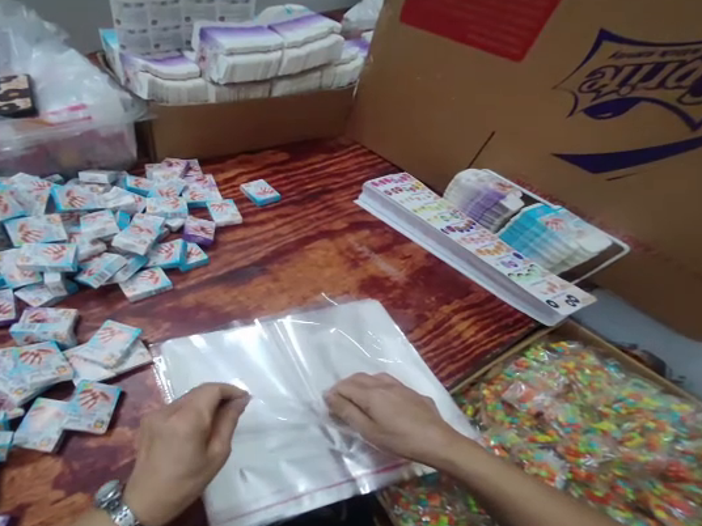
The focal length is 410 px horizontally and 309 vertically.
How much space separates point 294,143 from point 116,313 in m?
0.54

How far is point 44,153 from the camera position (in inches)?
19.61

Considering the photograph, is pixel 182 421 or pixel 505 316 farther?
pixel 505 316

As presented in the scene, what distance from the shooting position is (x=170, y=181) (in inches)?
23.16

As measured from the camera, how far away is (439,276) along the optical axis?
2.047ft

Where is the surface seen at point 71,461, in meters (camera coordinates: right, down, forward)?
(-0.259, 0.248, 0.321)

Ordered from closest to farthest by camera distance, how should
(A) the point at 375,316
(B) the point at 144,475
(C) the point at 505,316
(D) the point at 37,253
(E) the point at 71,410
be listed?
(B) the point at 144,475
(E) the point at 71,410
(D) the point at 37,253
(A) the point at 375,316
(C) the point at 505,316

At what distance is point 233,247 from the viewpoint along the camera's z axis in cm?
57.3

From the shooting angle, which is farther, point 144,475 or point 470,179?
point 470,179

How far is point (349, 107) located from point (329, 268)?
0.43 meters

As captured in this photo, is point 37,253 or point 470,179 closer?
point 37,253

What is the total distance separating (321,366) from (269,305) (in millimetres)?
120

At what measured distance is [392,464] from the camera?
0.39 m

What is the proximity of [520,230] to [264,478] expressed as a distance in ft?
1.71

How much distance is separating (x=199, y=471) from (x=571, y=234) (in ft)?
1.85

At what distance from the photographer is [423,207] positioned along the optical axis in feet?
2.19

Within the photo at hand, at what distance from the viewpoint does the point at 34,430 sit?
12.52 inches

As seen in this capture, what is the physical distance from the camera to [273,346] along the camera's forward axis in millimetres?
452

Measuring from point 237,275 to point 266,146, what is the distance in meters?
0.37

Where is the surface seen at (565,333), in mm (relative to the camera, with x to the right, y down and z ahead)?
(282, 130, 629)

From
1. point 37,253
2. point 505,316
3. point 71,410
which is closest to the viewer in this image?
point 71,410

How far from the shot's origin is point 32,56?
546mm

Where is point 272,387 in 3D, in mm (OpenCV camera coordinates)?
(-83, 177, 420)
